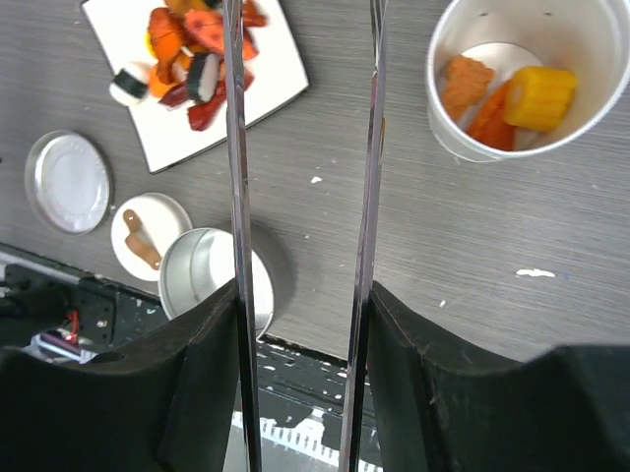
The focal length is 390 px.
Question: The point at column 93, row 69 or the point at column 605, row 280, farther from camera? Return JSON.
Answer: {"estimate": "point at column 93, row 69"}

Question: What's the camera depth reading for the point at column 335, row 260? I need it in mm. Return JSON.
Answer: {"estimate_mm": 424}

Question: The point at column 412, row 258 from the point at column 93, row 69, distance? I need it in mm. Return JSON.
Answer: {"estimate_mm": 449}

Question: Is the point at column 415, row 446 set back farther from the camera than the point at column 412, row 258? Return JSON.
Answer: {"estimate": false}

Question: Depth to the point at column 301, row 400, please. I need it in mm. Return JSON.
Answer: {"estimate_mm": 461}

